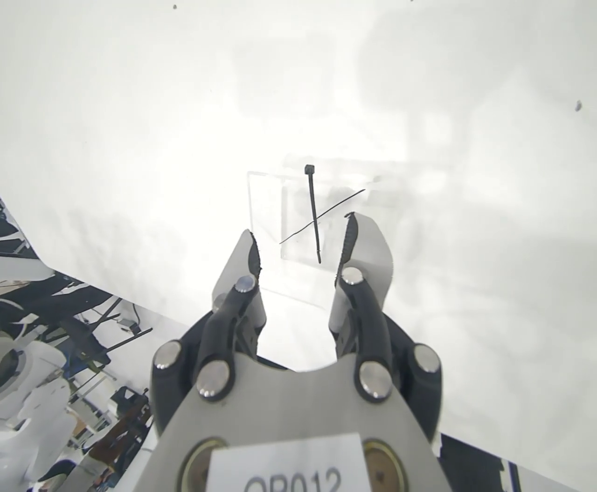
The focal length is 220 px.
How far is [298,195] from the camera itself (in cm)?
17.1

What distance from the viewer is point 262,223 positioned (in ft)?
0.642

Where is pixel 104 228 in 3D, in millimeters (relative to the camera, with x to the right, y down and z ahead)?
(-296, -7, 310)

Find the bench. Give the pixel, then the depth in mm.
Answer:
(140, 140), 210 mm

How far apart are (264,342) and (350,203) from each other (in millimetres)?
218

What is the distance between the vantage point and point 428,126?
122mm

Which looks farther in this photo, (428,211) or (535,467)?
(535,467)

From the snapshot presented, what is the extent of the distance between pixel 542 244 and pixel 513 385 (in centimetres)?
12.5

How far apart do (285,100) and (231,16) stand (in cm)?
6.1

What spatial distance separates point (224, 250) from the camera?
0.231 meters

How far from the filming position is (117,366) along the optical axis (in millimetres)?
3384

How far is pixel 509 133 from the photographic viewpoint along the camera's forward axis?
0.111 meters

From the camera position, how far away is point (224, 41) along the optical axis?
5.61 inches

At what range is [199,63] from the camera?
0.155 m

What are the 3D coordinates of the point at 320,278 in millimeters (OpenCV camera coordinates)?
(18, 42, 197)

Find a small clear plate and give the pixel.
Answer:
(266,196)

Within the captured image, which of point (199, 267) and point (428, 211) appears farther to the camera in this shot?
point (199, 267)

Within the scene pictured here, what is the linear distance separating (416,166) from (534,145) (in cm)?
5.4
